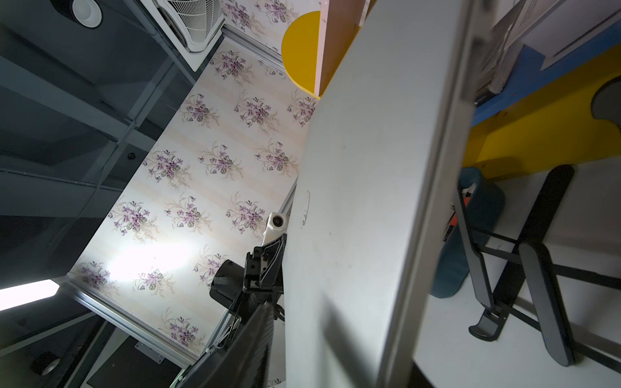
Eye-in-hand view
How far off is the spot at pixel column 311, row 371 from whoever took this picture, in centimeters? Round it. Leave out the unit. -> 10
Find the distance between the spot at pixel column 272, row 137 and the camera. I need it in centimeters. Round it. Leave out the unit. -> 86
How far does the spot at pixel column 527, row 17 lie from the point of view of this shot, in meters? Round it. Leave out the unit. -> 0.22
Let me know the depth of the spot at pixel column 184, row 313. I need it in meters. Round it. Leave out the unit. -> 0.77
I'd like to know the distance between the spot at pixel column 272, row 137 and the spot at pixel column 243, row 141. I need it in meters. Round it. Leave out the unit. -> 0.11
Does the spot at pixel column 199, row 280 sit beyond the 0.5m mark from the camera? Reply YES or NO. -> YES
